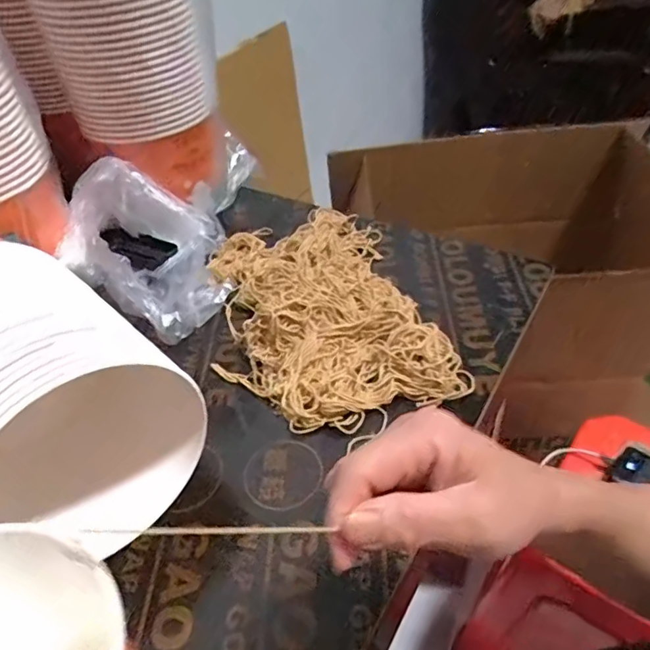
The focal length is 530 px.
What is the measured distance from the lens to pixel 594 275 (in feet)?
2.50

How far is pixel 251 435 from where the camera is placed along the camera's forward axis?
460 mm

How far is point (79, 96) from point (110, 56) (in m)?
0.06

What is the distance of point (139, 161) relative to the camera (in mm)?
667

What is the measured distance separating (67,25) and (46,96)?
0.09 m

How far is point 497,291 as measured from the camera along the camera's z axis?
565 mm

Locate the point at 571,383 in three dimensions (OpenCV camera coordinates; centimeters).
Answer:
(44.3, 10.6, 94.7)

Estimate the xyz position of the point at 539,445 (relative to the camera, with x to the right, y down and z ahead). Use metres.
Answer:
(0.429, 0.242, 1.056)

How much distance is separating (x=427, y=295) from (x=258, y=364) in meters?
0.20

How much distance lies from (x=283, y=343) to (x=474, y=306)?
0.677 feet

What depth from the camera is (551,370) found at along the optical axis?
92.9 centimetres

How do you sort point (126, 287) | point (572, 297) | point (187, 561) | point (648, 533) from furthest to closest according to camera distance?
point (572, 297), point (126, 287), point (187, 561), point (648, 533)

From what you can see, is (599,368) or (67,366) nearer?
(67,366)

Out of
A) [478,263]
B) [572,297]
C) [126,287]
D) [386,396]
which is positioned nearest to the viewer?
[386,396]

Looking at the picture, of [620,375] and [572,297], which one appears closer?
[572,297]

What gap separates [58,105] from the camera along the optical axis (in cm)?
62.6

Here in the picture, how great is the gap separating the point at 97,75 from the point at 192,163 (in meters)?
0.14

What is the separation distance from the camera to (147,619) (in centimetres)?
35.7

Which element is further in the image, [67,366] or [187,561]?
[187,561]

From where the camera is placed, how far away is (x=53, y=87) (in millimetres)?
611

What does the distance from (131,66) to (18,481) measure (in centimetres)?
45.4

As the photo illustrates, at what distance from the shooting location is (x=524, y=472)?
0.26 metres

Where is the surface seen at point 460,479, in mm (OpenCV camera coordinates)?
(61, 70, 238)
